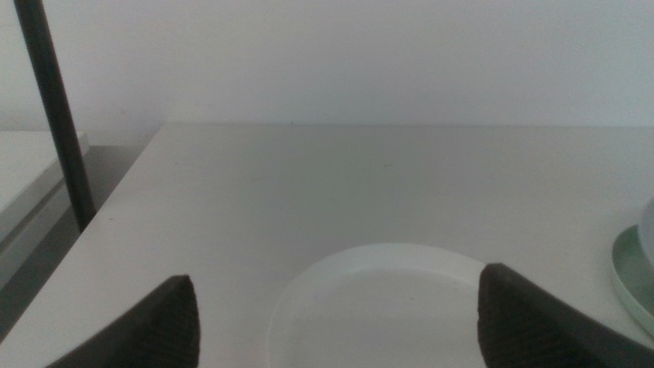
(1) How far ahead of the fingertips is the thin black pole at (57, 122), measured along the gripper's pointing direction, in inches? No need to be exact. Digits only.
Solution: 12
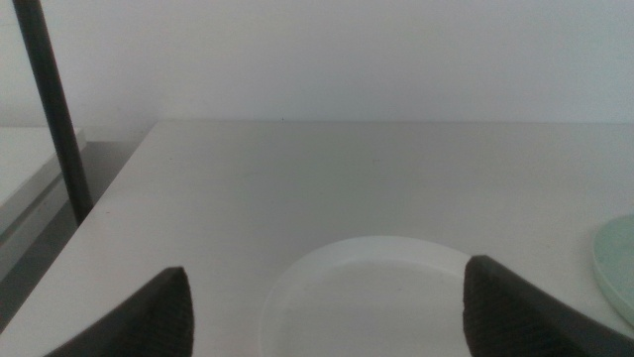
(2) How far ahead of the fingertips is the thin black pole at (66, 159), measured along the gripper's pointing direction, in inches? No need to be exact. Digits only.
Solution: 12
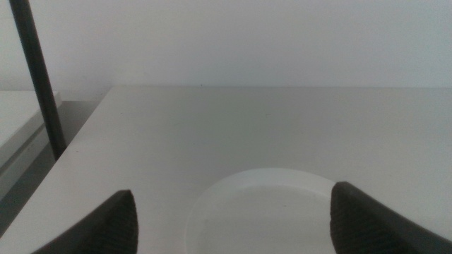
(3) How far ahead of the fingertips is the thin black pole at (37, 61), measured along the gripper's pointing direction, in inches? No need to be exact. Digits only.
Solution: 11
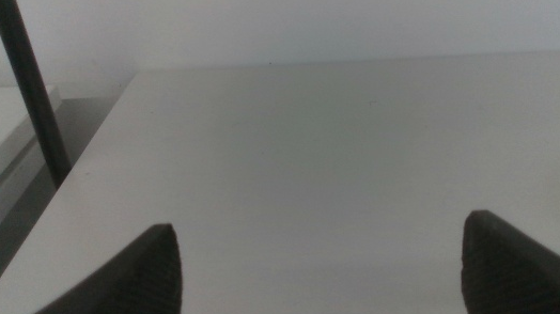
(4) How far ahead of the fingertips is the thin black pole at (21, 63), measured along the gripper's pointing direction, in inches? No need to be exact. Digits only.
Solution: 11
